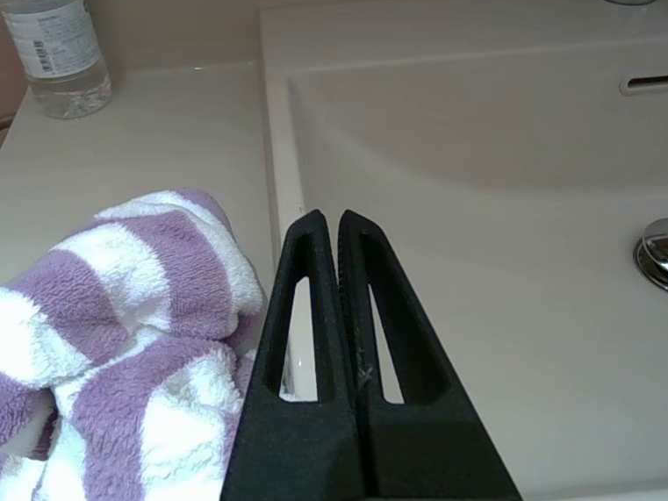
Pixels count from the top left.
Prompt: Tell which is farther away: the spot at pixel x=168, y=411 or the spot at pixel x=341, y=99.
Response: the spot at pixel x=341, y=99

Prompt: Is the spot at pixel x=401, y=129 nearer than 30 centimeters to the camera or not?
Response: no

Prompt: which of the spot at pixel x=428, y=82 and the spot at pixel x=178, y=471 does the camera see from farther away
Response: the spot at pixel x=428, y=82

